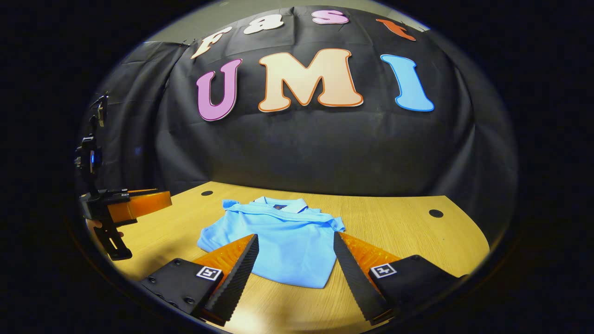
Give the 3D distance separating the shirt at (278, 239) and the black cloth wall at (301, 148). (Unit: cm)
About 34.0 centimeters apart.
Give the 3D distance separating the surface at (265, 233) and the surface at (317, 63). (Unit: cm)
About 62.8 centimeters apart.
Give the 3D distance separating the surface at (384, 172) and the surface at (358, 145). (Unit: cm)
About 14.3 centimeters apart.
Give the 3D distance separating the surface at (264, 254) and the surface at (275, 99). (Unit: cm)
About 52.5 centimeters apart.
